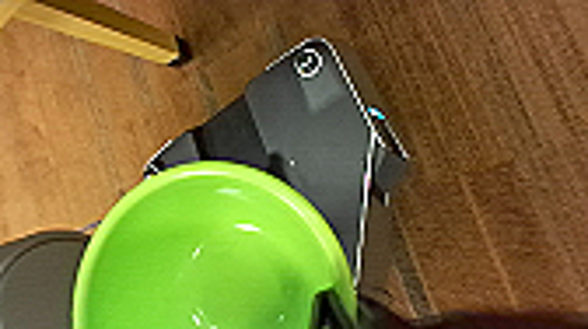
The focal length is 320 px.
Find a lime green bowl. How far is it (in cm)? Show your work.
Pixel: (211, 253)
Edge pixels: (89, 245), (337, 245)
Size in pixels = 337 − 89 = 248 px
Actual size ≈ 13.1 cm
Distance from the camera = focal length × actual size / size in pixels = 320 × 13.1 / 248 = 16.9 cm
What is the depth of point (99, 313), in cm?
16.1
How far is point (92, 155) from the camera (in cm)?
143.1
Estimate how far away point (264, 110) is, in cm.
69.3
